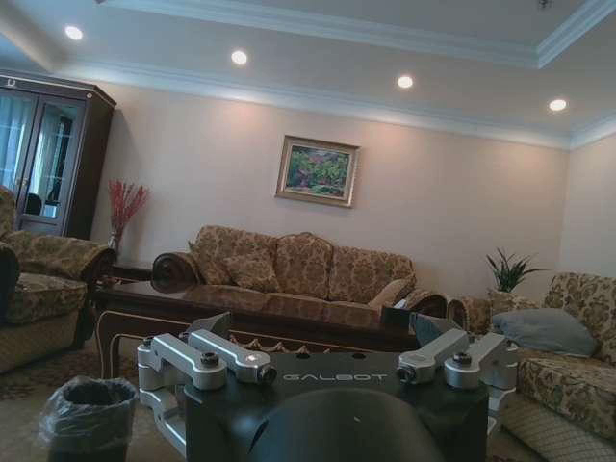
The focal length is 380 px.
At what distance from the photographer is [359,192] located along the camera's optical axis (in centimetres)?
370.0

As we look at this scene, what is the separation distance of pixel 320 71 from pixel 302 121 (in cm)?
53.6

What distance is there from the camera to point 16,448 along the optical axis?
1264mm

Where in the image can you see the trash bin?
[89,417]

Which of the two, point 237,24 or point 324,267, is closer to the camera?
point 237,24

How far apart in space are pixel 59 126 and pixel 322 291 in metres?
2.779

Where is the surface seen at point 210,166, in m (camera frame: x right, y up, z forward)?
(-0.916, 0.656, 3.693)

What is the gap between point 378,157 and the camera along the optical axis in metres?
3.730

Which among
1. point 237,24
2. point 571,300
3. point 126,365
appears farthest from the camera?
point 237,24

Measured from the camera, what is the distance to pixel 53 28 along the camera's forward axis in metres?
3.264

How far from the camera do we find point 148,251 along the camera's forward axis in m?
3.614

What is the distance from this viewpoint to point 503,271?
11.184 ft

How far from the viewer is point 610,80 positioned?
9.327 ft

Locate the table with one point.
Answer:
[231, 323]

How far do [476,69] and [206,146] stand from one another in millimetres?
2488

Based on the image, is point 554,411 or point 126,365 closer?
point 554,411

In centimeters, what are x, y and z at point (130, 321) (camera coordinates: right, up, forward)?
(-75.8, -38.7, 163.7)

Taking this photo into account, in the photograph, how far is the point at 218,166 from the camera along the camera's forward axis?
3.695 m

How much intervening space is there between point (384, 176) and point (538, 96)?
146.4 cm
